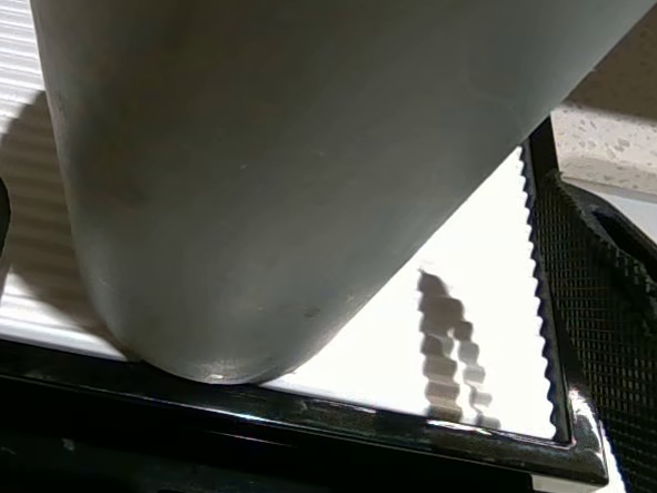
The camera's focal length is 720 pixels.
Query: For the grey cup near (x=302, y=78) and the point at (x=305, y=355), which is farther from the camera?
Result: point at (x=305, y=355)
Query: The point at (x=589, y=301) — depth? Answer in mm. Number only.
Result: 107
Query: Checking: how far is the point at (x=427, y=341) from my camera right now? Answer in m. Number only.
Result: 0.156
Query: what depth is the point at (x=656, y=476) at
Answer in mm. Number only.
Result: 90
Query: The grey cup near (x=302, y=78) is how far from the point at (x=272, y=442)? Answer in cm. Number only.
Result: 9.3
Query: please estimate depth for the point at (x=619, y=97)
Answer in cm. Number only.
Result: 32.2
